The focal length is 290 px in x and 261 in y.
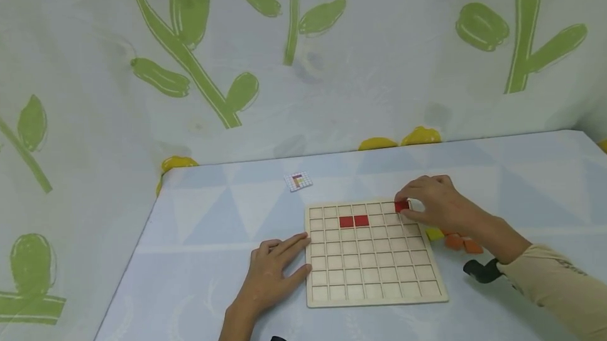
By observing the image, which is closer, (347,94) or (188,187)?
(347,94)

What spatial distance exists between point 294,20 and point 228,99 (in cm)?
21.8

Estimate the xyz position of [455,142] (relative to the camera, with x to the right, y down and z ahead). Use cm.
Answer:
(34.3, -7.0, 68.0)

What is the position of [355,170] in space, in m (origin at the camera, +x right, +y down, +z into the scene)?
(0.120, 0.001, 0.683)

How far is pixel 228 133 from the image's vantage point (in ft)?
2.285

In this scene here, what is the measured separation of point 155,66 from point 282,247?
1.496ft

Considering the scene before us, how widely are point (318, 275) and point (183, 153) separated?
1.545 ft

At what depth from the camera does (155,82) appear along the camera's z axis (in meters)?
0.593

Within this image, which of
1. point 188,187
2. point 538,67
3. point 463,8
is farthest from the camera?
point 188,187

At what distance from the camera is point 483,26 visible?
52.9cm

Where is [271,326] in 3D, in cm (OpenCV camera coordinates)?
(-5.2, 27.8, 46.3)

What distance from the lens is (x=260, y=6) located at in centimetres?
50.2

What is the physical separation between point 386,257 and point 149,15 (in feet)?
2.020

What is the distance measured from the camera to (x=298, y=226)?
0.588 meters

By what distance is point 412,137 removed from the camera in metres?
0.701

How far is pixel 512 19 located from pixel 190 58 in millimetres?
573

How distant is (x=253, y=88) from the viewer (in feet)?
2.008

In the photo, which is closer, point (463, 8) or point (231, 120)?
point (463, 8)

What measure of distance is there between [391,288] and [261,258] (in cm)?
22.4

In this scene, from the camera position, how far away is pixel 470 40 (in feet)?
1.783

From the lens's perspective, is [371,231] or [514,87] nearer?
[371,231]

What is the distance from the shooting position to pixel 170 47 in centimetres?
54.5

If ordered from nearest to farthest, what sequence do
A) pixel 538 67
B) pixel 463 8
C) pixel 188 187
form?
pixel 463 8
pixel 538 67
pixel 188 187
